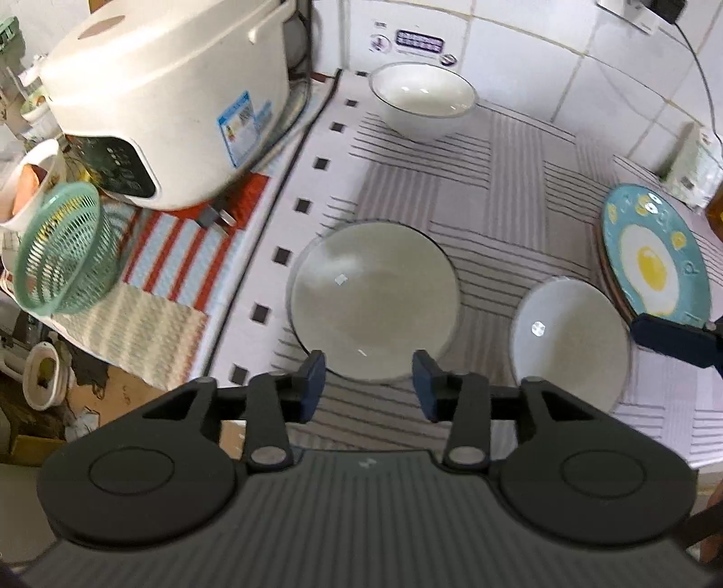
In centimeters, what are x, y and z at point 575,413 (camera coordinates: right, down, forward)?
(5.6, 3.5, 7.2)

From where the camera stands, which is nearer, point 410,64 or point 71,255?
point 71,255

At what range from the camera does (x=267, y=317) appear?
276mm

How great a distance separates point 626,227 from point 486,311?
20.9 cm

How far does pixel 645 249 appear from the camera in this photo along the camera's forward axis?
0.29 metres

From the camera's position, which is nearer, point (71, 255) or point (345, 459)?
point (345, 459)

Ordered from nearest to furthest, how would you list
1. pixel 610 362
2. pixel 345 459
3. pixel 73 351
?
pixel 345 459
pixel 610 362
pixel 73 351

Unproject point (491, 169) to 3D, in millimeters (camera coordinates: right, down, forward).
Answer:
(143, -123, 345)

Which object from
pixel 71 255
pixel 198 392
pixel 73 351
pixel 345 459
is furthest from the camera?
pixel 73 351

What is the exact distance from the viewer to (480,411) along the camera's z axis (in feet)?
0.25

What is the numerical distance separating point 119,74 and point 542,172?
1.393 ft

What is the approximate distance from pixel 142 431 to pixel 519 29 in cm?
46.6

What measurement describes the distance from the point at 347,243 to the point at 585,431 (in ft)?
0.69

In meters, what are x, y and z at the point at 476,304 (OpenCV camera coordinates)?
(0.097, 0.020, 0.282)

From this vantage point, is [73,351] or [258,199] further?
[73,351]

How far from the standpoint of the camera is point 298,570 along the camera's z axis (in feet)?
0.11

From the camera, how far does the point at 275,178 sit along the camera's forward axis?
336 mm

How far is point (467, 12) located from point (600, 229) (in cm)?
28.4

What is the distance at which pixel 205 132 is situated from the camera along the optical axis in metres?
0.24

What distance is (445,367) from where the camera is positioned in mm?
261

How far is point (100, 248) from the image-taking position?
0.24 m

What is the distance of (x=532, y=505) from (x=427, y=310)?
0.21 meters

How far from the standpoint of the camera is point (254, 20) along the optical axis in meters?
0.21
